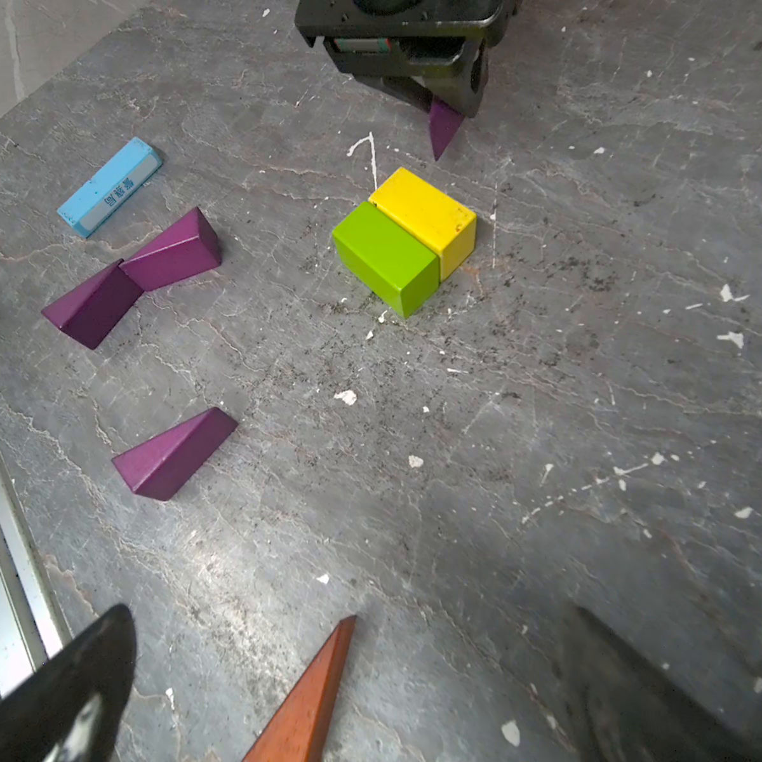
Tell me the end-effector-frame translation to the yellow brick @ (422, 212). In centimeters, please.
3.6 centimeters right, then 6.0 centimeters up, then 19.6 centimeters forward
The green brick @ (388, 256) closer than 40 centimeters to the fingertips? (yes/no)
yes
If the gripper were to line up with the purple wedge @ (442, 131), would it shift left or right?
right
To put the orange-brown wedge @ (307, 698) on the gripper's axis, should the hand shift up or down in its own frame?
down
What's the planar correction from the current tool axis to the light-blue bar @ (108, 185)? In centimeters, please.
19.6 centimeters left, then 6.7 centimeters up
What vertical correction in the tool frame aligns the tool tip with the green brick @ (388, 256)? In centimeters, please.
4.0 centimeters up
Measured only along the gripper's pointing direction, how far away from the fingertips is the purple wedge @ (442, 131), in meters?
about 0.231 meters
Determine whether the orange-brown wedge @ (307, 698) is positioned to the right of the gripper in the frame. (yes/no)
no
